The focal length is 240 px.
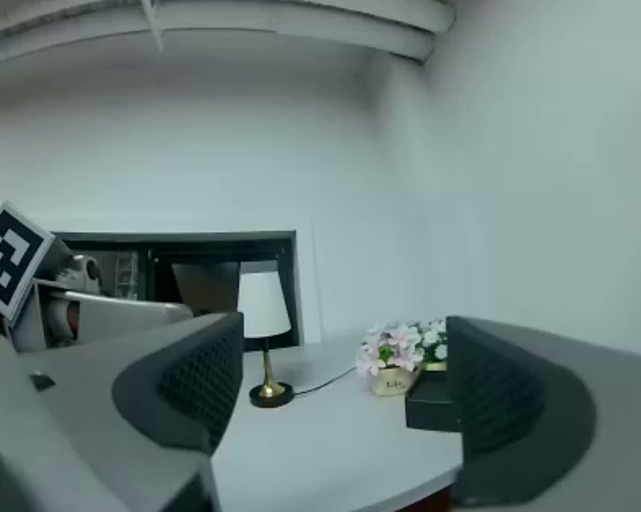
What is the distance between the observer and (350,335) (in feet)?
4.453

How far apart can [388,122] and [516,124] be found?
81.1 cm

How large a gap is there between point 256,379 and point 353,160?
4.231ft

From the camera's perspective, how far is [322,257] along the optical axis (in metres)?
1.379

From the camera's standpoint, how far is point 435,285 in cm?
114.3

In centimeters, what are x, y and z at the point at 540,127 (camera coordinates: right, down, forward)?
(83.3, -43.9, 62.6)

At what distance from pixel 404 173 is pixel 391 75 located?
647 millimetres

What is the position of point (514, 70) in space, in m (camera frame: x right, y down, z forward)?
(0.806, -0.720, 0.636)

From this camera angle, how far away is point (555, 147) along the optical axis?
1.957 feet

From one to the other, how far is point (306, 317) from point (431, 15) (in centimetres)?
177.2

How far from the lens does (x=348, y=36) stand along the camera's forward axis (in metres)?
1.000

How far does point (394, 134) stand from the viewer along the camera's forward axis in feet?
4.275

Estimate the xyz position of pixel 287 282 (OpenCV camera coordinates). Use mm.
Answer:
(-211, 168, 1585)

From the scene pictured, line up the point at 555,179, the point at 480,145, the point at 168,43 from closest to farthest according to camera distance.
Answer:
the point at 555,179 → the point at 480,145 → the point at 168,43

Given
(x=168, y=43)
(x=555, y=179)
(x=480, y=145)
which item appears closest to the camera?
(x=555, y=179)

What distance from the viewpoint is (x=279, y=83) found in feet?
4.647

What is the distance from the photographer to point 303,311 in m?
1.334

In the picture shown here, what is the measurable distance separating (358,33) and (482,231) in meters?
1.263

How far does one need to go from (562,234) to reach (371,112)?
1404 mm

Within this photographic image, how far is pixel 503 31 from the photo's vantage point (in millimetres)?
599

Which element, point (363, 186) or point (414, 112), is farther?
point (363, 186)

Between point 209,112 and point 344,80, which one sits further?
point 344,80

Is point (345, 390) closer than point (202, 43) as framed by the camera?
Yes
